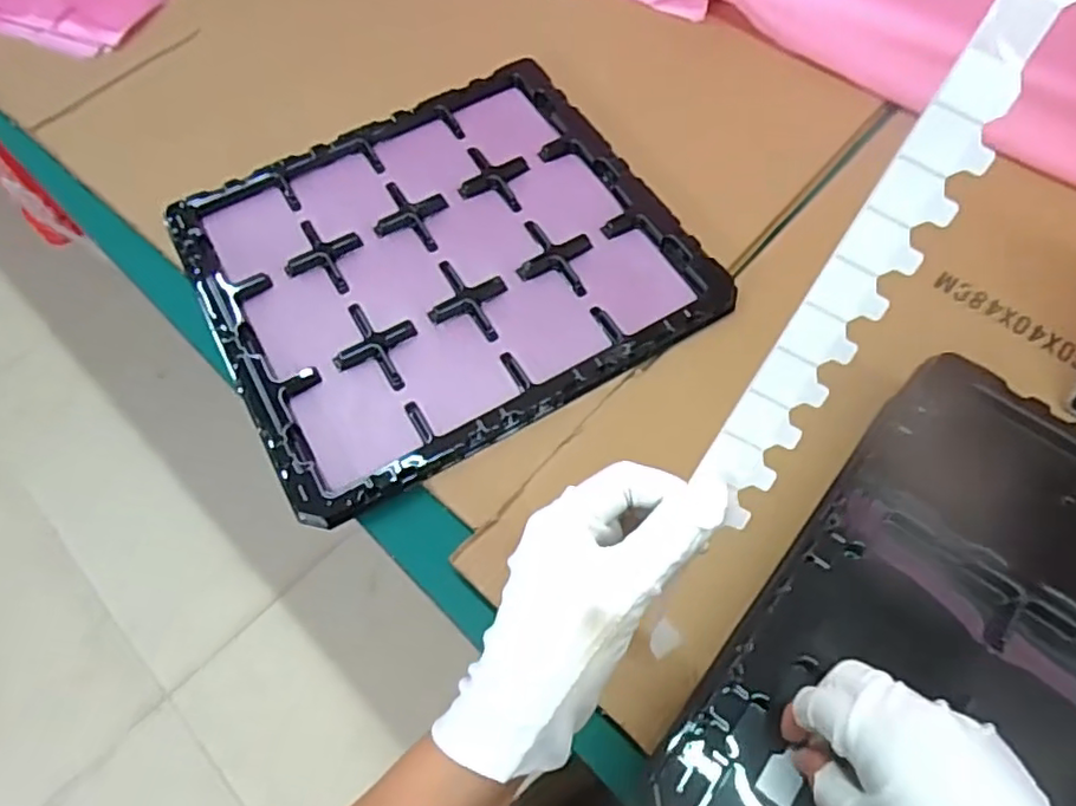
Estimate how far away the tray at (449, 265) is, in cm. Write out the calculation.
Opposite edges: (283, 492), (728, 271)
Real size ≈ 41.4 cm
Size in pixels = √((728 - 283)² + (492 - 271)²) = 497 px
Focal length ≈ 710 px
Depth = focal length · real size / size in pixels = 710 · 41.4 / 497 = 59.1 cm
